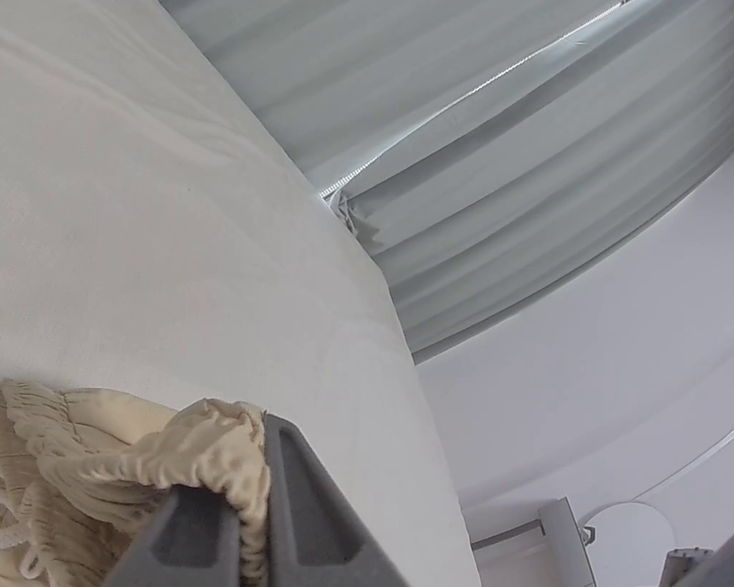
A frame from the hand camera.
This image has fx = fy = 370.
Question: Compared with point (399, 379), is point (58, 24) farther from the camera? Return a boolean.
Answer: False

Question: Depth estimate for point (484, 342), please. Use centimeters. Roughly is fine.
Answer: About 226 centimeters

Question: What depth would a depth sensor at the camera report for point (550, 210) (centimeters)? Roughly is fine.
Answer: About 175 centimeters

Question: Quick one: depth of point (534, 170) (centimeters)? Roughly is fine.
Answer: About 157 centimeters

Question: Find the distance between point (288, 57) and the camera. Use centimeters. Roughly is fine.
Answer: About 96 centimeters

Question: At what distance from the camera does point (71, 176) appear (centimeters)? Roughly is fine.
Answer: About 24 centimeters

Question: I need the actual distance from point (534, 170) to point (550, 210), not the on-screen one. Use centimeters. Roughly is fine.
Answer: About 27 centimeters

